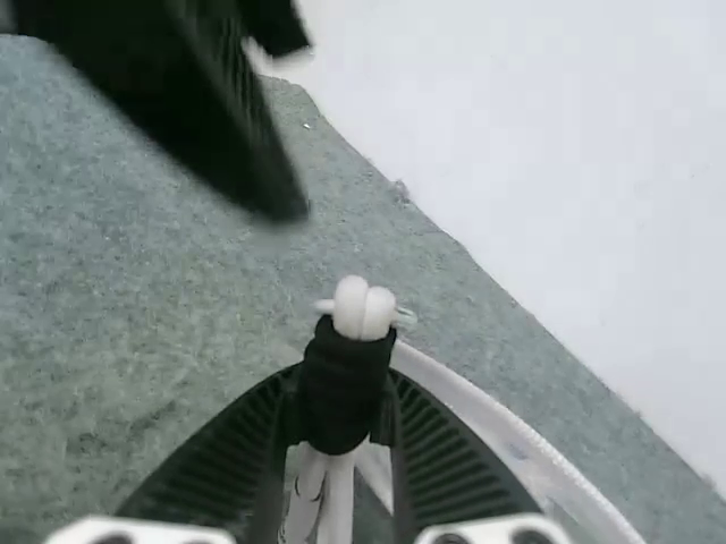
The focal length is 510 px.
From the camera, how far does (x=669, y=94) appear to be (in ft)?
1.27

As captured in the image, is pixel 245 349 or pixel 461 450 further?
pixel 245 349

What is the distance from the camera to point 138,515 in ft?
0.25

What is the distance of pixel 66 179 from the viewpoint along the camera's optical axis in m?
0.33

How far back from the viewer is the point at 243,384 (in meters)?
0.28

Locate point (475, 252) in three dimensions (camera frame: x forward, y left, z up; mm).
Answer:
(519, -104, 21)

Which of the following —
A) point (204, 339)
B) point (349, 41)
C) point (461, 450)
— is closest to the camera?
point (461, 450)

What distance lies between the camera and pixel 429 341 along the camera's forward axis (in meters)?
0.37

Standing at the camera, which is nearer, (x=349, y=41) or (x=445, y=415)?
(x=445, y=415)

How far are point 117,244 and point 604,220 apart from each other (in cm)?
37.7

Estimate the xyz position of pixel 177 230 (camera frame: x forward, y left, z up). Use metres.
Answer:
(0.341, 0.130, 0.028)

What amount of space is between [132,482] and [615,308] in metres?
0.39

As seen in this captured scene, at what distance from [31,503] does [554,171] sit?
43.2cm

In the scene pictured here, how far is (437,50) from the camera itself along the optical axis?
502 mm

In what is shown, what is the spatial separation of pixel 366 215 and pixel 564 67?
207 millimetres

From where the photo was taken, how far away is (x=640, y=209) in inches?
16.59

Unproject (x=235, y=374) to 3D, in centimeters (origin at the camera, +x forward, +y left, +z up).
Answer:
(28.1, 7.6, -5.6)

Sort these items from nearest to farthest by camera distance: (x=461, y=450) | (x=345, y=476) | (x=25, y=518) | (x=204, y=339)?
(x=461, y=450)
(x=345, y=476)
(x=25, y=518)
(x=204, y=339)

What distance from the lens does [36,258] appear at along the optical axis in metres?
0.28

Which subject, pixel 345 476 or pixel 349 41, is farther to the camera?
pixel 349 41

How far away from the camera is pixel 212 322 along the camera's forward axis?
0.984 ft

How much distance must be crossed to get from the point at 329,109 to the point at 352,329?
54.3cm

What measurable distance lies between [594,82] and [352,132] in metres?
0.27
